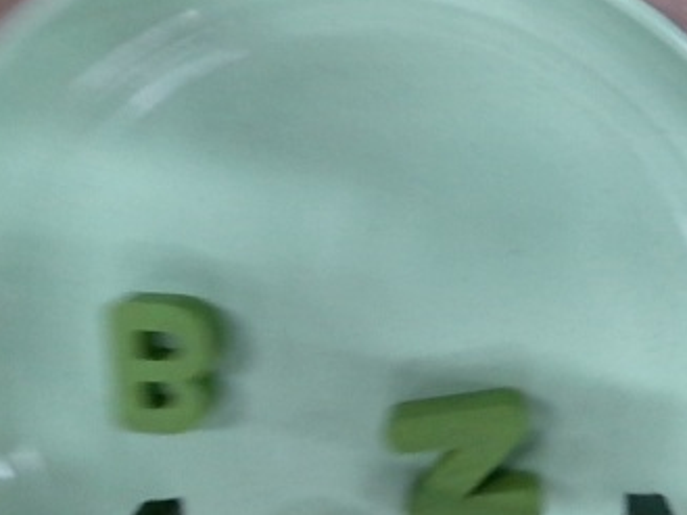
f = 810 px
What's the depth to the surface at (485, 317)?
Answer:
Its depth is about 17.0 centimeters.
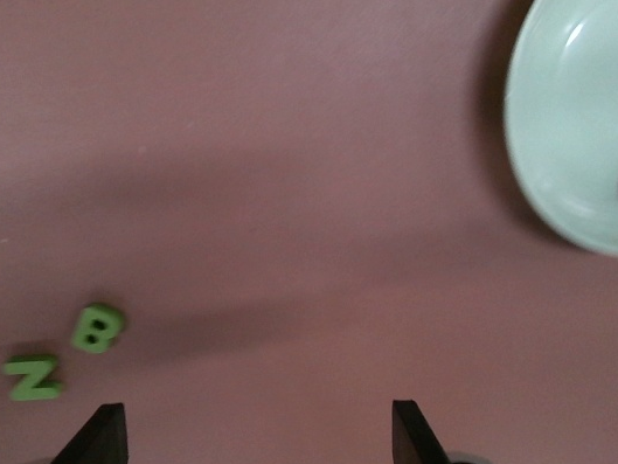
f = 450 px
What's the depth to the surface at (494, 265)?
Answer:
Its depth is about 30.3 centimeters.
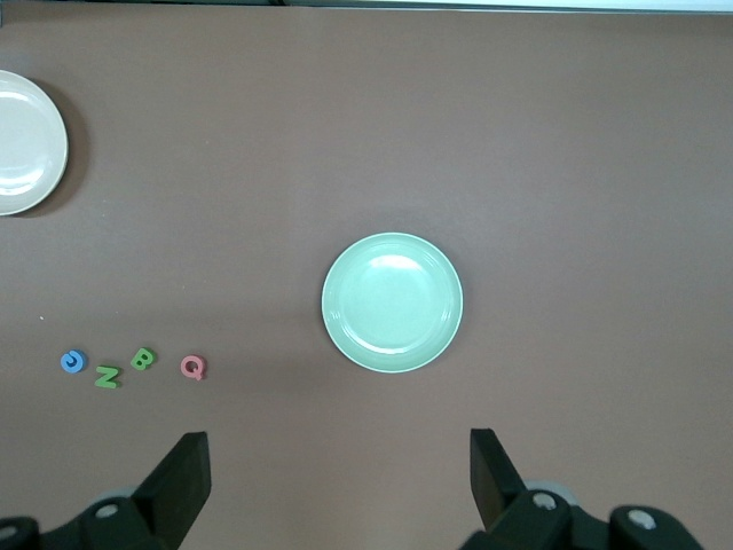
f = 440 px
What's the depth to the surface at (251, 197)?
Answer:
Its depth is about 63.9 centimeters.
